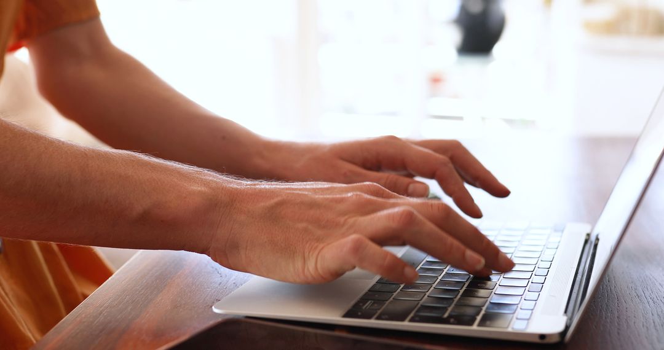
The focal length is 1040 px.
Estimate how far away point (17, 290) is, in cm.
85.6
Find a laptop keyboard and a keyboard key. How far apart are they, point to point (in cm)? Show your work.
Laptop keyboard: at (469, 290), depth: about 63.5 cm
Keyboard key: at (397, 310), depth: about 60.7 cm
Gap across the image: about 4.7 cm
Depth gap = 63.5 - 60.7 = 2.8 cm
Straight-line distance = sqrt(gap across the image^2 + depth gap^2) = sqrt(4.7^2 + 2.8^2) = 5.5 cm
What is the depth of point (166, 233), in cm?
65.8
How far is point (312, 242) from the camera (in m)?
0.629
